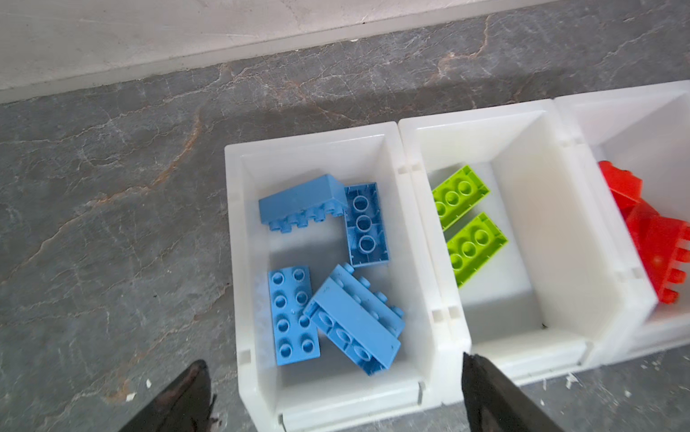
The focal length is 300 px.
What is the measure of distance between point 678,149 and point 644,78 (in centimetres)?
14.9

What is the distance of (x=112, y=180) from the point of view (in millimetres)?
271

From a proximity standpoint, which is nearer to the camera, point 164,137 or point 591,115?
point 591,115

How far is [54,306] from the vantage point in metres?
0.241

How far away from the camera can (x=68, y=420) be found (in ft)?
0.726

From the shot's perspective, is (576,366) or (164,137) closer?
(576,366)

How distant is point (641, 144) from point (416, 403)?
28.6cm

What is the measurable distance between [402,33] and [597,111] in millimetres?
202

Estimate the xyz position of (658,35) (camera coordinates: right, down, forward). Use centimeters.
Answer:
(37.4, -20.1, 35.9)

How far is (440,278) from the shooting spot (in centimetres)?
18.5

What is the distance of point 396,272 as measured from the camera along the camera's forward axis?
236mm

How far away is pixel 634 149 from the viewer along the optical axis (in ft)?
0.910

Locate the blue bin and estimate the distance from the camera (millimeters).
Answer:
[236, 250], 182 millimeters

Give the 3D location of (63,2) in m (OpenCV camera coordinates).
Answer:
(-0.245, -0.173, 0.253)

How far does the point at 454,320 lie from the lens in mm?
178

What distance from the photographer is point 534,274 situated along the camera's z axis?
260 mm

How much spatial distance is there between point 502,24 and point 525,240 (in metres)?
0.245
